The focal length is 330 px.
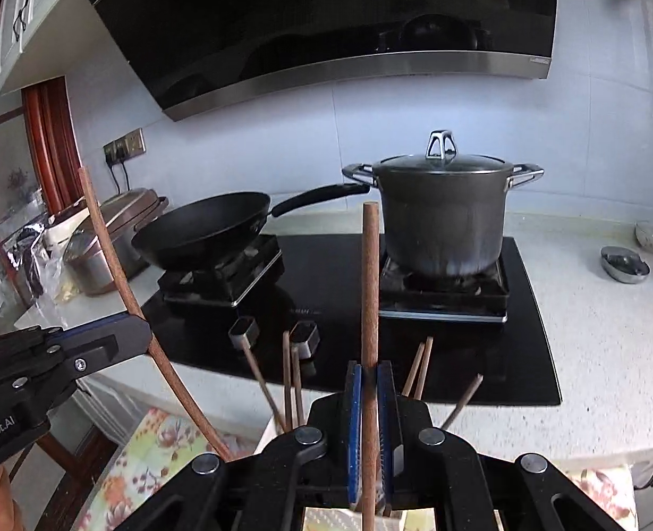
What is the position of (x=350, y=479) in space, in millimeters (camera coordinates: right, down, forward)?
(4, 49, 64)

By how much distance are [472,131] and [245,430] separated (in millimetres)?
717

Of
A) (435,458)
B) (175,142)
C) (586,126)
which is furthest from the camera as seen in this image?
(175,142)

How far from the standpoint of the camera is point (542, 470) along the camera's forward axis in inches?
2.05

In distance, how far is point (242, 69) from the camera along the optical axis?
0.606m

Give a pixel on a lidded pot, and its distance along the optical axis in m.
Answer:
[445, 217], 0.387 m

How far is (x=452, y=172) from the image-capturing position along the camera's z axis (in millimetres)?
353

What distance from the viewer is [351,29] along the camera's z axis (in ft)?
1.619

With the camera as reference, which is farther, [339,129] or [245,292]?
[339,129]

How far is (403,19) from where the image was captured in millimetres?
453

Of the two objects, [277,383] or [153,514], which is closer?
[153,514]

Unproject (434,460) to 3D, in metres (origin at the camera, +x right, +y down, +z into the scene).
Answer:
(0.025, 0.047, 0.066)

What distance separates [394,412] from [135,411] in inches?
30.40

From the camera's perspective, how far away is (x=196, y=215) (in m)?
0.740

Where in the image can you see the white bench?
(631, 345)

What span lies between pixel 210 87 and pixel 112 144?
0.609m

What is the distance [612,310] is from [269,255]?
68.0 cm

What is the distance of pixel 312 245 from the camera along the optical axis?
0.755 metres

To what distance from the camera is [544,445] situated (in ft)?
0.826
